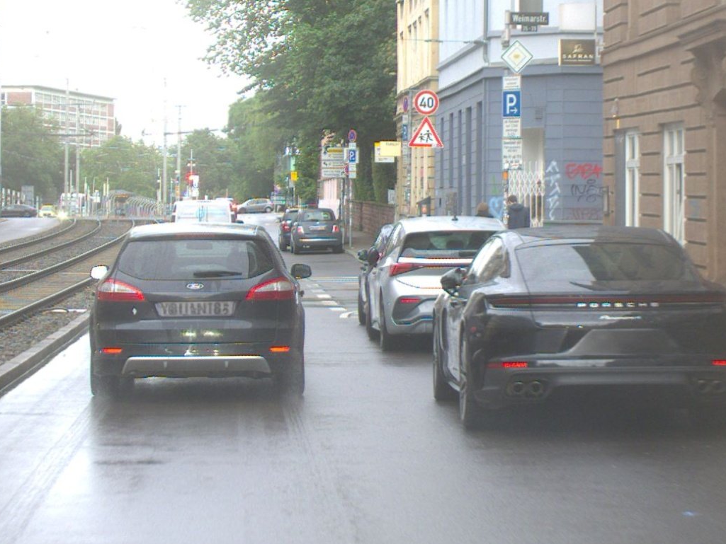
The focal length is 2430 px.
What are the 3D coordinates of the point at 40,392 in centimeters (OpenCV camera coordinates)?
(-270, 100, 2021)

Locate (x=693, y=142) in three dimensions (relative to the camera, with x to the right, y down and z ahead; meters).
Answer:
(4.55, -1.77, 33.56)

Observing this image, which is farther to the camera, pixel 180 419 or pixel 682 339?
pixel 180 419

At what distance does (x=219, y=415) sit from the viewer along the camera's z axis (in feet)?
61.3

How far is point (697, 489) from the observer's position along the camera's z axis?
44.1 ft

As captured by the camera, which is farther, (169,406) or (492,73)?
(492,73)

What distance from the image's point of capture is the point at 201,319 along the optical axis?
1900 centimetres

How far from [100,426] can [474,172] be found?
44.9m

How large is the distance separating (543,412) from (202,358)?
378 cm

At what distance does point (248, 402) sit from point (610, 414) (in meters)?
4.24

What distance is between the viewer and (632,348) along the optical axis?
16.1 metres

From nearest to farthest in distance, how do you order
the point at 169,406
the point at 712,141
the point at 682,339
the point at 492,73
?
the point at 682,339 → the point at 169,406 → the point at 712,141 → the point at 492,73

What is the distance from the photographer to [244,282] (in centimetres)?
1927

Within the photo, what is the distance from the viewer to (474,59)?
214 feet

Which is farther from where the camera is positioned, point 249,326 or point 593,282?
point 249,326

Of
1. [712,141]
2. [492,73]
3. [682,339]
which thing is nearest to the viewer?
[682,339]

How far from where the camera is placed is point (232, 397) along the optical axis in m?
19.6

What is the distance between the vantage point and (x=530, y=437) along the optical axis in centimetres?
1634

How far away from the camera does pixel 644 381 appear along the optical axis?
638 inches

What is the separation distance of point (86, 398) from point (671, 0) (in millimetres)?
16647

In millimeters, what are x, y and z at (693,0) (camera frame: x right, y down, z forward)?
(4455, -3651, 32911)

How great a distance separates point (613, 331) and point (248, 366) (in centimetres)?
388

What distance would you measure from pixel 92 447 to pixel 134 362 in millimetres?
3691
